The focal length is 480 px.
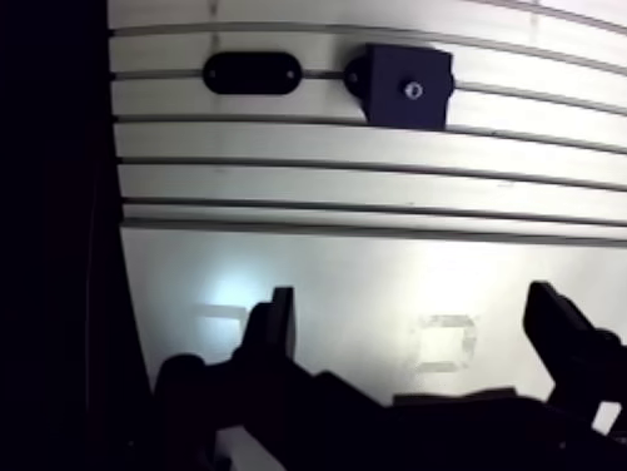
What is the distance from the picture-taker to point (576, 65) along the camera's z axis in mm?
468

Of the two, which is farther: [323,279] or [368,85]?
[323,279]

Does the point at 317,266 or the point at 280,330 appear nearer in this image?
the point at 280,330

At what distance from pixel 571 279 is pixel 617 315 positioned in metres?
0.12

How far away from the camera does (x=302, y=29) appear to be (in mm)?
472

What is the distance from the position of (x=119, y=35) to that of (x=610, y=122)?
585mm

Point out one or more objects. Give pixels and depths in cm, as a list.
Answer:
- dark blue block (404, 84): 42.1 cm
- black oval holder (252, 72): 47.4 cm

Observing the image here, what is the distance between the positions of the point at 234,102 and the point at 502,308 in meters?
0.42

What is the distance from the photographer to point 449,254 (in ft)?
1.86

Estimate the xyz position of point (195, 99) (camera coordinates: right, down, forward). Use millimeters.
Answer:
(-129, -148, 501)

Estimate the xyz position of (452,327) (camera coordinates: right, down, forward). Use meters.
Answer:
(0.184, 0.122, 0.614)

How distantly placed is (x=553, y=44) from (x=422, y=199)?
0.790 ft

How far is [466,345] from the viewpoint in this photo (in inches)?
24.68

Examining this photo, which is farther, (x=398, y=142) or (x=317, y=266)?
(x=317, y=266)

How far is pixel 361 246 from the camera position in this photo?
56.3 cm

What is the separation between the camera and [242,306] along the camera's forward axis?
0.60 metres

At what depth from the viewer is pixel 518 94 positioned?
1.618 feet

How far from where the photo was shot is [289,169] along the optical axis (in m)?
0.53
